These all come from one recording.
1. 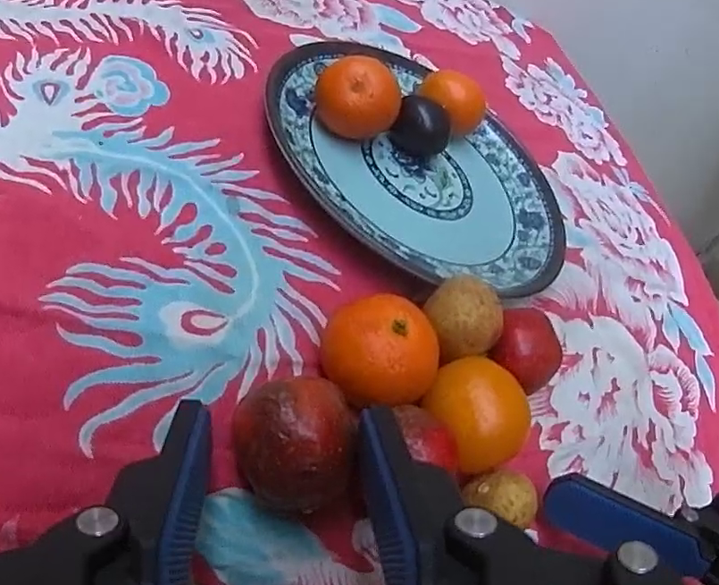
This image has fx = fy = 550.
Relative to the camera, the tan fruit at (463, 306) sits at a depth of 16 cm.
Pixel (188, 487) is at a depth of 9 cm.
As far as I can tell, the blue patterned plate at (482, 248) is 22 cm from the camera.
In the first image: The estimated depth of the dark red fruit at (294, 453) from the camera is 12 cm.
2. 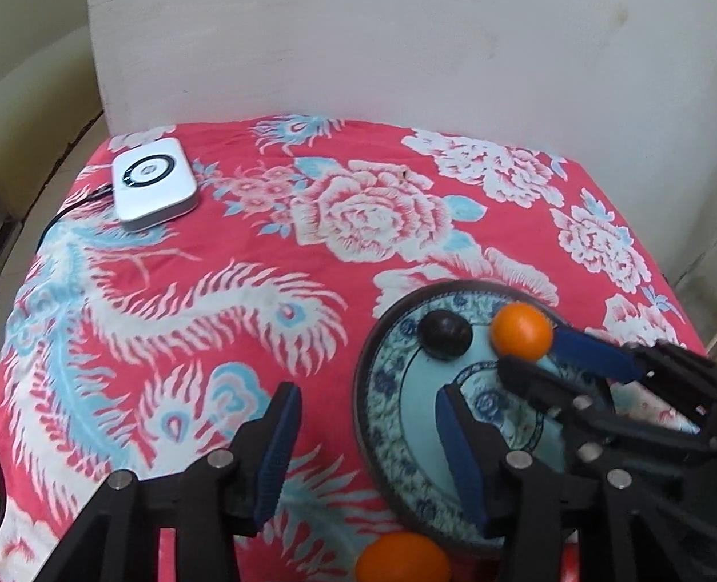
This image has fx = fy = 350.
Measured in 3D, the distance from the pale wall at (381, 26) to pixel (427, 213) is 18 cm.
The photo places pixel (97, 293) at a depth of 16 cm.
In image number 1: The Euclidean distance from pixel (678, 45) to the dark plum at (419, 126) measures 55 cm.
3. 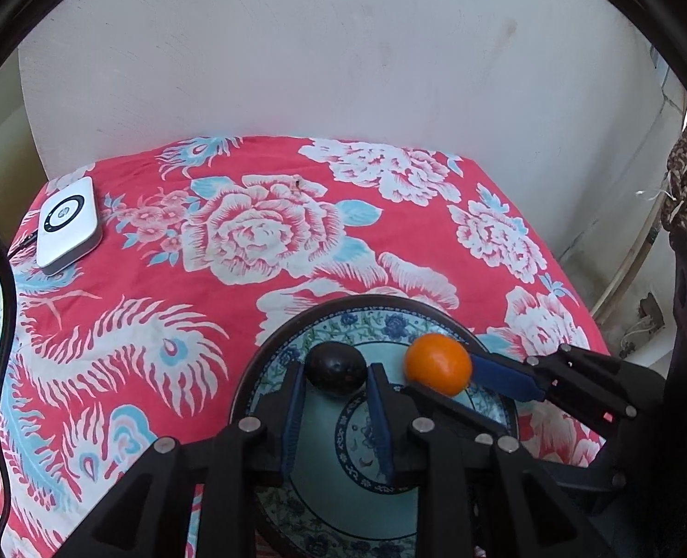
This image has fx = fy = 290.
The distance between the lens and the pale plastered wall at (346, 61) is 22 cm.
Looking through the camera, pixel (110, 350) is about 11 cm away.
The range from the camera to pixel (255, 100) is 22 cm.
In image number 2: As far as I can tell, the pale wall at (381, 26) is 24 cm from the camera.
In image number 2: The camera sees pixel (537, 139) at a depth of 35 cm.
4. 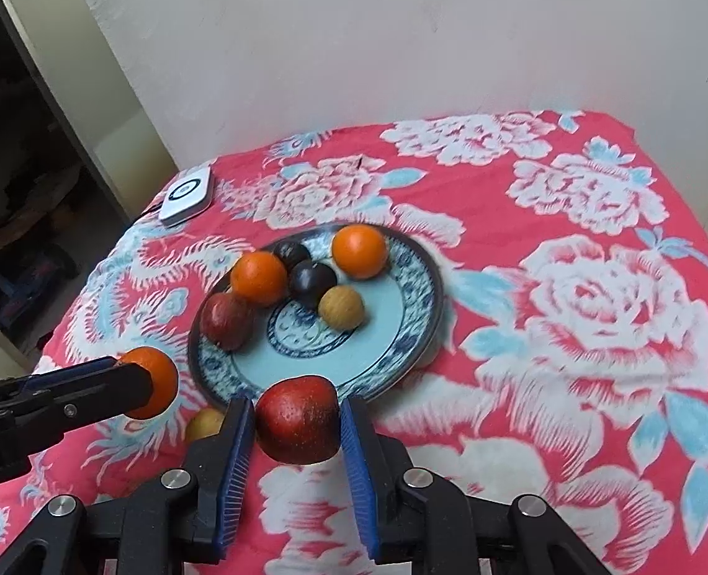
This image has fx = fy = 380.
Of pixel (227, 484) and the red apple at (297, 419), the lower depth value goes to pixel (227, 484).
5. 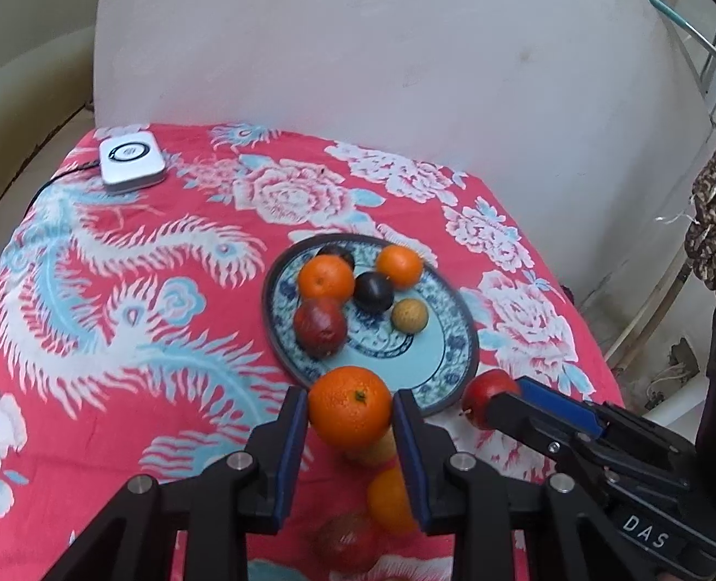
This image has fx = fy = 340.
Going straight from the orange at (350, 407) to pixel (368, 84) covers 37 cm.
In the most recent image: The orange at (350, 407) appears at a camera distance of 11 cm.
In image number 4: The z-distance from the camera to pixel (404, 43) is 33 cm.
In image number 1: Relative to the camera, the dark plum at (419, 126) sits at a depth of 22 cm.
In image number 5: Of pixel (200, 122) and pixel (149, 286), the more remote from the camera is pixel (200, 122).
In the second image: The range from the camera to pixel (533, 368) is 13 cm.
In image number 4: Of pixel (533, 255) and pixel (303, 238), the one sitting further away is pixel (303, 238).
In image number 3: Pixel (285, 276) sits 16 cm from the camera.
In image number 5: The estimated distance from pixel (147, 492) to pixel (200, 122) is 39 cm.
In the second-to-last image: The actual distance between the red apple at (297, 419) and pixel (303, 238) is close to 17 cm.
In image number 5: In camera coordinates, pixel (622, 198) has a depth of 62 cm.
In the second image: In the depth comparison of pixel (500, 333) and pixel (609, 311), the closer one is pixel (500, 333).
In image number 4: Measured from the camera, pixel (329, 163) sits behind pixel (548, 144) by 6 cm.
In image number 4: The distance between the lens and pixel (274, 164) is 39 cm.
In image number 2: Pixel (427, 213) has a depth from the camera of 25 cm.
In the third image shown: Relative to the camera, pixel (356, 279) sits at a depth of 18 cm.
